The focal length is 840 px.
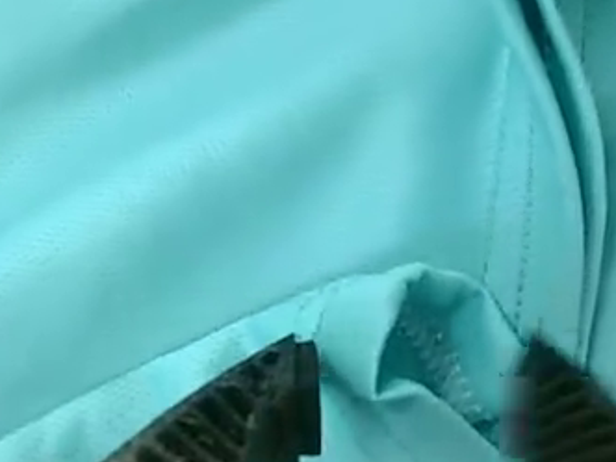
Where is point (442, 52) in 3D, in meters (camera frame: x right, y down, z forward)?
(0.024, -0.032, 0.151)

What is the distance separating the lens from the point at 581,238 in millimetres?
147

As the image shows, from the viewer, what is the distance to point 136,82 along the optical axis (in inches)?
6.50

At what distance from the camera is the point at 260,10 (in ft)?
0.518

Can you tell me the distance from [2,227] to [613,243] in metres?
0.118

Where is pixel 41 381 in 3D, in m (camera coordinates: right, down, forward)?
(-0.053, 0.030, 0.174)

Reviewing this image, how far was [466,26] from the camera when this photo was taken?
149 millimetres

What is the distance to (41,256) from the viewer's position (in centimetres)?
16.9

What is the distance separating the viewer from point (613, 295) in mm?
152

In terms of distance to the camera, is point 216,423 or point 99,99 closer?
point 216,423

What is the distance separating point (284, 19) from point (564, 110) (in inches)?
2.11

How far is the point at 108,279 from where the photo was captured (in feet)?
0.550

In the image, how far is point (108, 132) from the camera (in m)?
0.167

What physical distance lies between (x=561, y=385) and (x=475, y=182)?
0.049m

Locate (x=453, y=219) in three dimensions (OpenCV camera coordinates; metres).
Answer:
(0.027, -0.002, 0.155)

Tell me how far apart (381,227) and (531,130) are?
0.033m

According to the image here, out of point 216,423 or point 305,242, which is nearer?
point 216,423

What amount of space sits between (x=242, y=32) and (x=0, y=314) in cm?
7.3

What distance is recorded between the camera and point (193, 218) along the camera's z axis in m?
0.163

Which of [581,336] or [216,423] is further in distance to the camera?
[581,336]

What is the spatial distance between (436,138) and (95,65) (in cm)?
6.7
